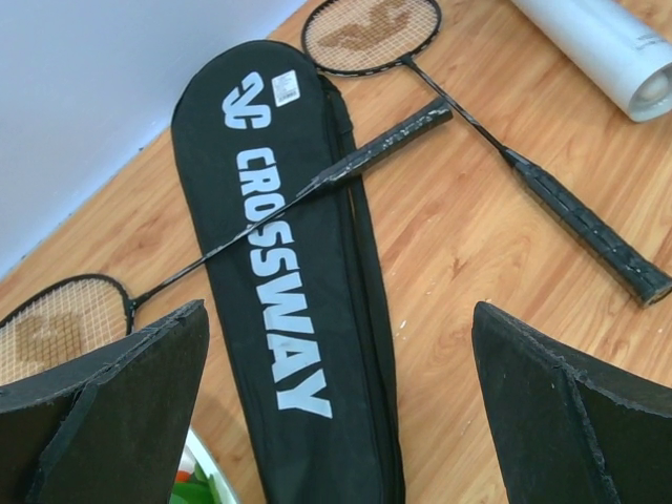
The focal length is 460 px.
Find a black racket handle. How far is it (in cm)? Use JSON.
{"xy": [646, 280], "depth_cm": 34.8}
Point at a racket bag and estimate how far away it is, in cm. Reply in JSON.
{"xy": [259, 116], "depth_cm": 62.0}
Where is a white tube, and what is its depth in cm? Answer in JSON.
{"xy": [643, 72], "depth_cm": 41.2}
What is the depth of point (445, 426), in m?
0.354
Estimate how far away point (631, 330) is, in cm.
35.3
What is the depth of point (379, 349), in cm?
39.1
